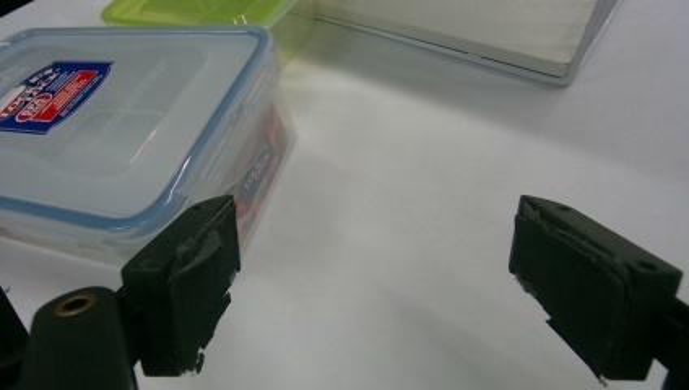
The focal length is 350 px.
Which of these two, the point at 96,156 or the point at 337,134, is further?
the point at 337,134

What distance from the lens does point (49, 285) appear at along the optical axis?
19.4cm

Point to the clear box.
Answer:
(122, 122)

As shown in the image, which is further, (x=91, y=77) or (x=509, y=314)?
(x=91, y=77)

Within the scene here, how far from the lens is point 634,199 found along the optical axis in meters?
0.17

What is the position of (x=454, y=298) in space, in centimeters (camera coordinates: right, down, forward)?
(4.9, 4.6, 15.6)

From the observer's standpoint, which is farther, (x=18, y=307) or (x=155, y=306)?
(x=18, y=307)

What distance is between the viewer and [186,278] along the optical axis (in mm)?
69

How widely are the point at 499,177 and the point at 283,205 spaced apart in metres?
0.12

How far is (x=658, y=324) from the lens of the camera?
0.06 meters

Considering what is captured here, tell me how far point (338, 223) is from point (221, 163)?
0.219ft

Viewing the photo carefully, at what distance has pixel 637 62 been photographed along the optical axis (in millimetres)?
213

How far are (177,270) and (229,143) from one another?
9.9 cm

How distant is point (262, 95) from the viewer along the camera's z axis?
0.575 ft

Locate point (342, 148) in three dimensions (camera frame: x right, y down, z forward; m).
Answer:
(-0.001, -0.028, 0.216)

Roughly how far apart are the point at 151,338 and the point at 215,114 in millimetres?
104

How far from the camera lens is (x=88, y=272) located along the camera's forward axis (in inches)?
7.65

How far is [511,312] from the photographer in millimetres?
148
